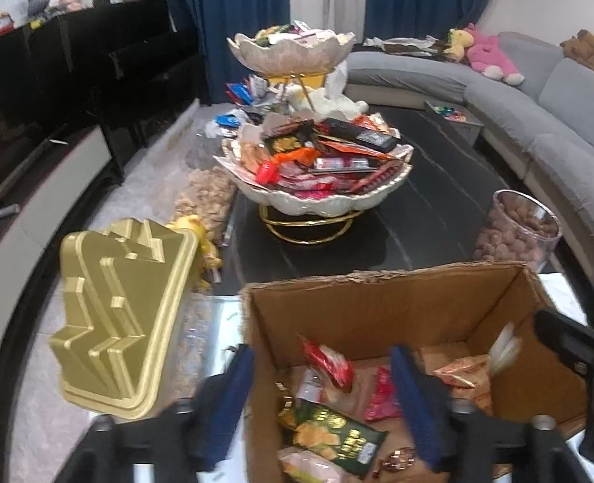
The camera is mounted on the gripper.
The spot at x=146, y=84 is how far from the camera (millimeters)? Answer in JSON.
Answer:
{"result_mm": 1414}
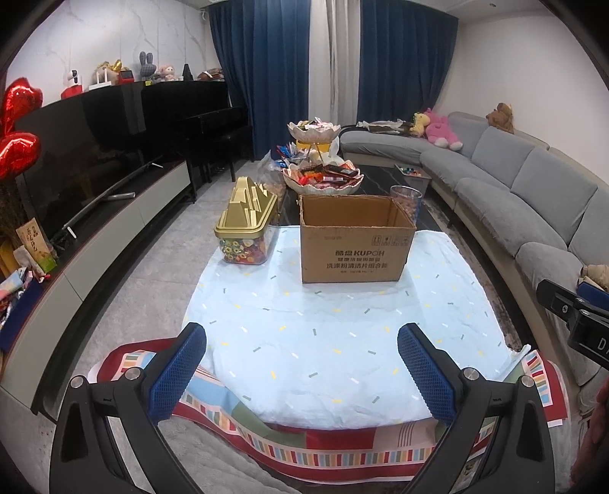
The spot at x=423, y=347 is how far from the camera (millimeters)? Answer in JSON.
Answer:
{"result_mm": 84}
